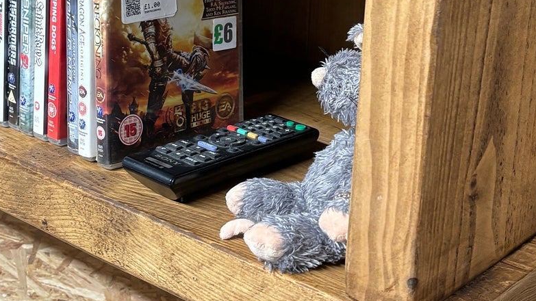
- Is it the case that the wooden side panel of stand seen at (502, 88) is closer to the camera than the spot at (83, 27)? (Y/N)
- Y
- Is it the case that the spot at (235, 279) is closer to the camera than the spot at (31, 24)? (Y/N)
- Y
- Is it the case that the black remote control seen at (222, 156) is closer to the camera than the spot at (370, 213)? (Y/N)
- N
